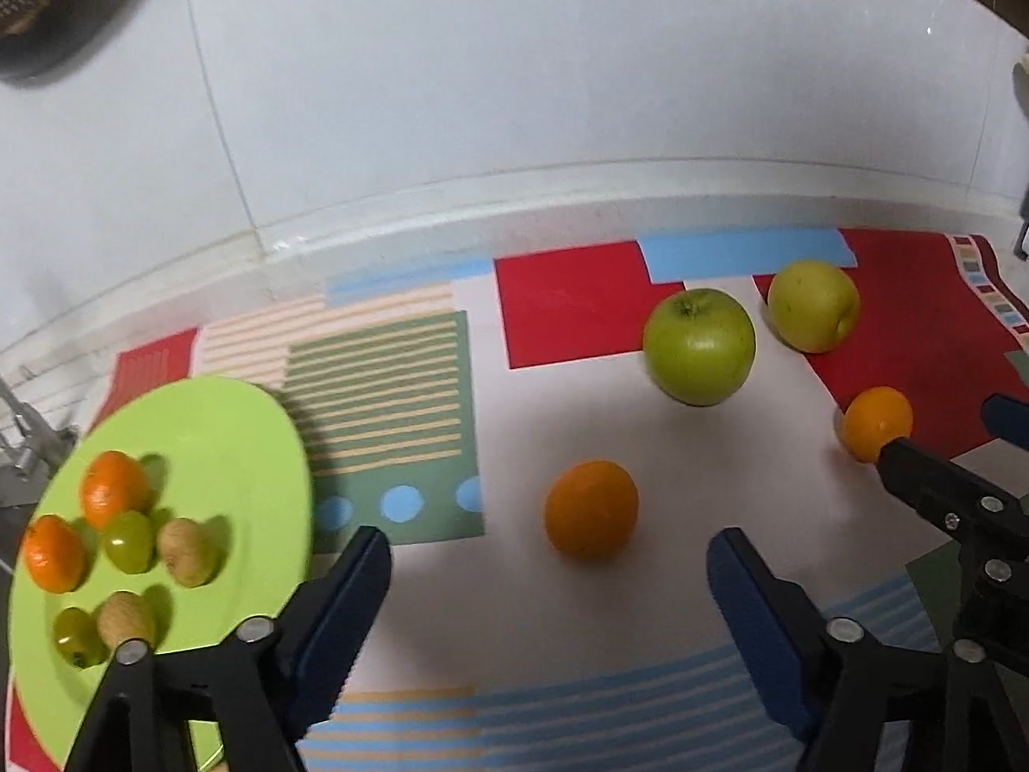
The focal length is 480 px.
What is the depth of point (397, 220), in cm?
26.4
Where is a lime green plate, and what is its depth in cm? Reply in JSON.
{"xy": [222, 454], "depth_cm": 19.1}
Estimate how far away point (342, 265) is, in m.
0.266
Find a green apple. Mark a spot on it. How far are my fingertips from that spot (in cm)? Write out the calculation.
Where the fingertips would meet: pixel (548, 530), depth ≈ 13.1 cm
Green apple: pixel (695, 337), depth ≈ 18.3 cm
Ahead = object depth − fingertip depth = 18.3 − 13.1 = 5.2 cm
Right of the fingertips ≈ 5.8 cm
Down from the fingertips ≈ -6.1 cm
Distance = √(ahead² + right² + down²) = √(5.2² + 5.8² + (-6.1)²) = 9.9 cm
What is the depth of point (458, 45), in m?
0.198
